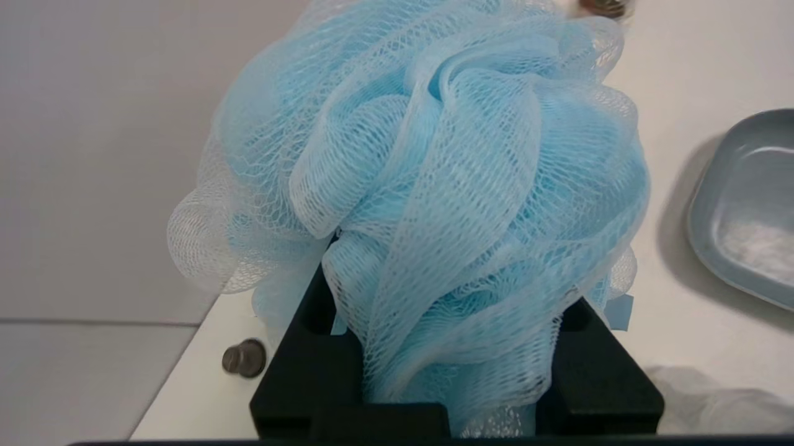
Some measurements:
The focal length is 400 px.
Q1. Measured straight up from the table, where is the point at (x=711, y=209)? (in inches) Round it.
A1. roughly 0 inches

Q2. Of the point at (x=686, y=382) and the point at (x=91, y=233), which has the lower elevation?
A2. the point at (x=686, y=382)

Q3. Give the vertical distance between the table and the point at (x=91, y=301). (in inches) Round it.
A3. roughly 3 inches

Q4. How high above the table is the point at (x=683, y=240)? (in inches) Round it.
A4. roughly 0 inches

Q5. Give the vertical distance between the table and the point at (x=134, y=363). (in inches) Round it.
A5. roughly 1 inch

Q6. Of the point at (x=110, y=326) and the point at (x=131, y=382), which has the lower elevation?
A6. the point at (x=131, y=382)

